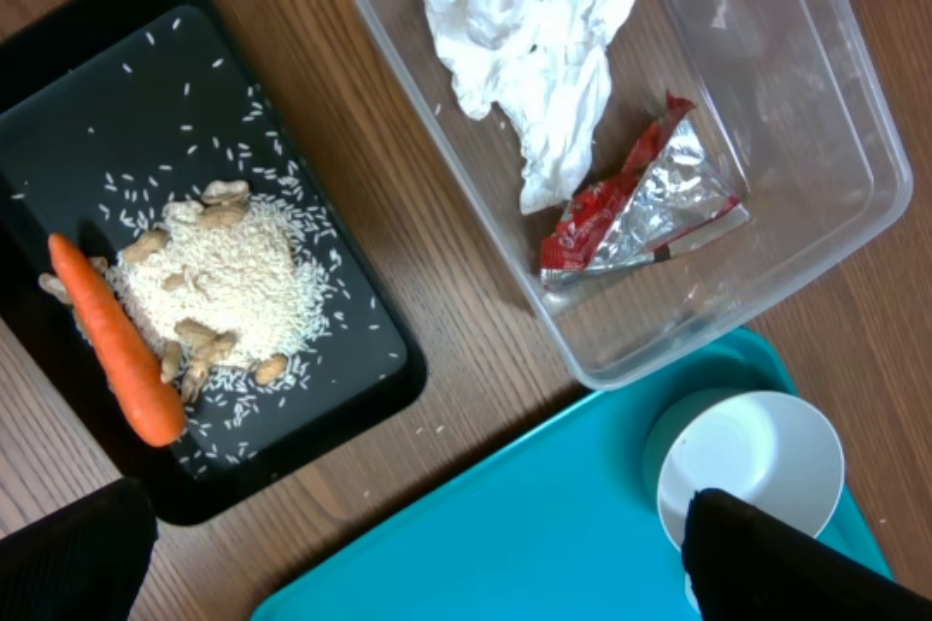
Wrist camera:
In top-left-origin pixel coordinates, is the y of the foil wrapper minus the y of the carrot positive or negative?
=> negative
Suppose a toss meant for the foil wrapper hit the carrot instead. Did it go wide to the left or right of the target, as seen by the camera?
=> left
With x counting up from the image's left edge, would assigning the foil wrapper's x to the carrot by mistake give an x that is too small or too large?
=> too large
